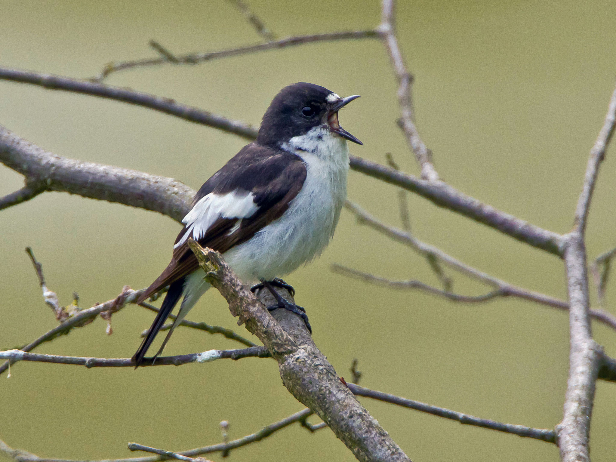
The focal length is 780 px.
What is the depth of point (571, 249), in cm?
28.7
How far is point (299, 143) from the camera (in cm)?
31.8
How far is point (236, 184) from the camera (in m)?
0.298
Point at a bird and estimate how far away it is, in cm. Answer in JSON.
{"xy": [265, 205], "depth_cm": 29.4}
